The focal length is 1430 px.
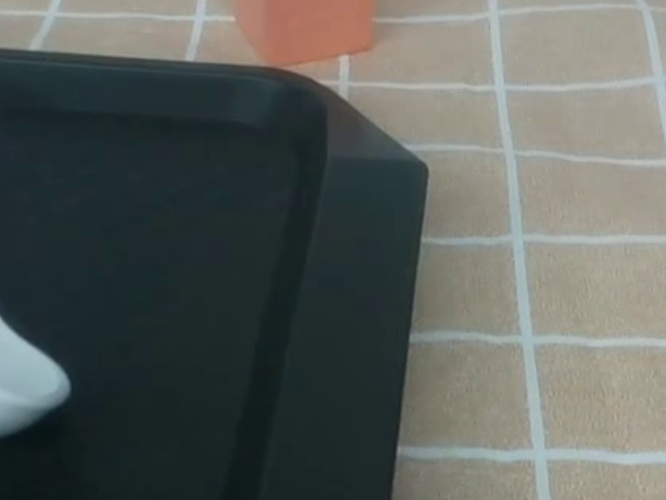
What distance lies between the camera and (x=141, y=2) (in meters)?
0.45

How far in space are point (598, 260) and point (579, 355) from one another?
0.113ft

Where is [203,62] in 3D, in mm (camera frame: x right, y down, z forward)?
(-37, -54, 419)

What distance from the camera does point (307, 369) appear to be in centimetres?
28.9

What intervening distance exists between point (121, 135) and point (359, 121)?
0.224 feet

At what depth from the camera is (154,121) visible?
15.56 inches

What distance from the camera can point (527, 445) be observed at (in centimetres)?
30.4

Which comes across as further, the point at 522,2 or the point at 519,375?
the point at 522,2

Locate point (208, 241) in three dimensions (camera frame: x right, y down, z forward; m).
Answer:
(-0.031, -0.002, 0.354)

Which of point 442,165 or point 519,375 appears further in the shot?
point 442,165

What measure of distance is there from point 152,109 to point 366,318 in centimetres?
12.3

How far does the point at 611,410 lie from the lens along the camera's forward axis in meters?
0.31

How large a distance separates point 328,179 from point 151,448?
79 mm

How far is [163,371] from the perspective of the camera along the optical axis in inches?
12.54

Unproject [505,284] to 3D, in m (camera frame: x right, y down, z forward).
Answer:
(0.041, 0.008, 0.345)

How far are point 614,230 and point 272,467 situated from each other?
13.1cm

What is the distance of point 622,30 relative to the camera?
0.43 m

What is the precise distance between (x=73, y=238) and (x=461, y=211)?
98 mm

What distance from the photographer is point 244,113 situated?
1.291ft

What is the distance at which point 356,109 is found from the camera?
37.3 cm
